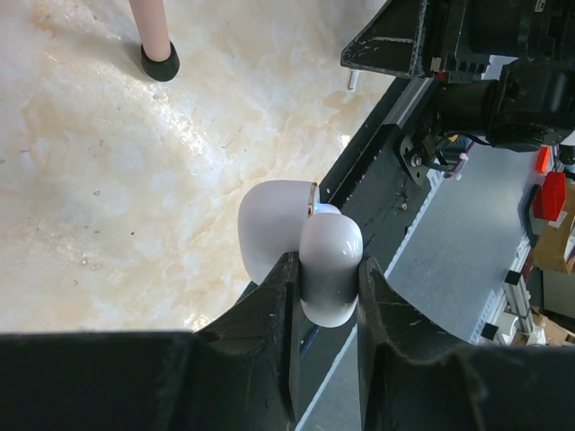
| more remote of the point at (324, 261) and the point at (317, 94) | the point at (317, 94) |
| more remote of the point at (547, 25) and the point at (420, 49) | the point at (420, 49) |
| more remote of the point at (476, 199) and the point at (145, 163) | the point at (476, 199) |
